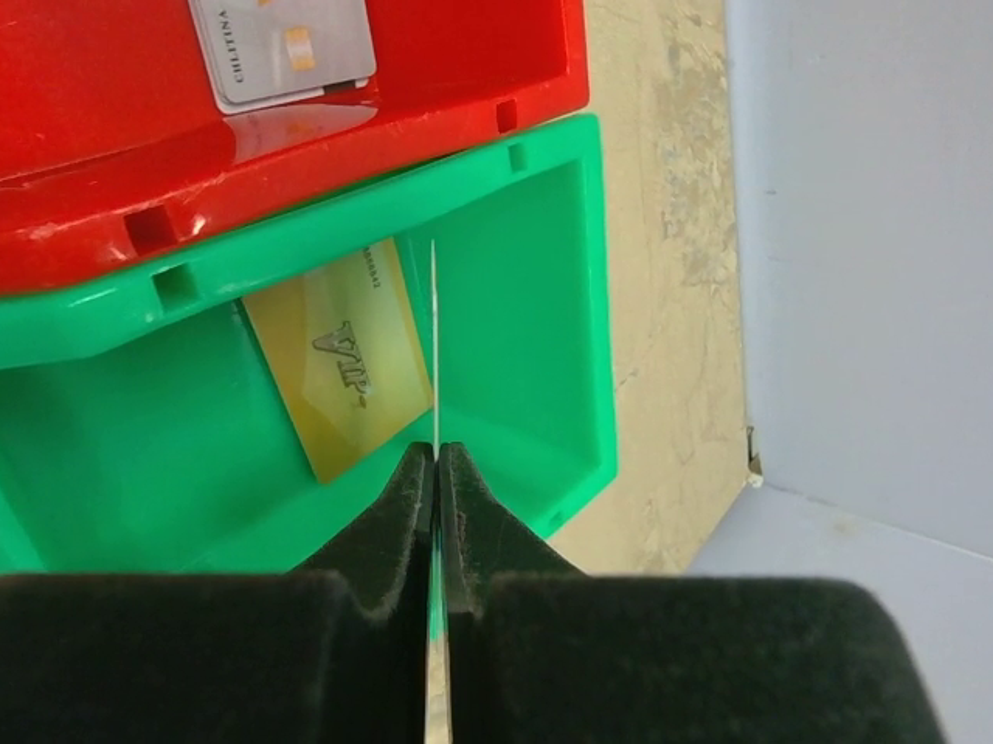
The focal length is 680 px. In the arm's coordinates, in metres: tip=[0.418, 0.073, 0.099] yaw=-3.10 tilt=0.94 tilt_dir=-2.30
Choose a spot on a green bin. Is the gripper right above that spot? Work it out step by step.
Green bin: at (48, 430)
Spot straight below the gripper: (241, 375)
Gap right in the image: about -0.055 m
Gap up in the image: about -0.005 m
Image right, in the arm's axes = (cos(yaw), sin(yaw)) = (cos(-3.10), sin(-3.10)) = (-0.999, -0.042)
Image up, in the arm's axes = (-sin(yaw), cos(yaw)) = (0.042, -0.999)
Move = gap right * image right + gap up * image up = -0.055 * (-0.999, -0.042) + (-0.005) * (0.042, -0.999) = (0.055, 0.007) m
Target = tip + move = (0.418, 0.073) + (0.055, 0.007) = (0.473, 0.080) m
Length of the move = sqrt(0.055^2 + 0.007^2) = 0.055 m
Lined up (within 0.02 m)? 0.055 >= 0.02, so no
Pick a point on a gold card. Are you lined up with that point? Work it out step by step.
Gold card: at (331, 318)
Spot straight below the gripper: (241, 375)
Gap right in the image: about 0.031 m
Gap up in the image: about 0.016 m
Image right, in the arm's axes = (cos(yaw), sin(yaw)) = (cos(-3.10), sin(-3.10)) = (-0.999, -0.042)
Image up, in the arm's axes = (-sin(yaw), cos(yaw)) = (0.042, -0.999)
Move = gap right * image right + gap up * image up = 0.031 * (-0.999, -0.042) + 0.016 * (0.042, -0.999) = (-0.030, -0.017) m
Target = tip + move = (0.418, 0.073) + (-0.030, -0.017) = (0.388, 0.056) m
Length of the move = sqrt((-0.030)^2 + (-0.017)^2) = 0.034 m
Lined up (within 0.02 m)? 0.034 >= 0.02, so no
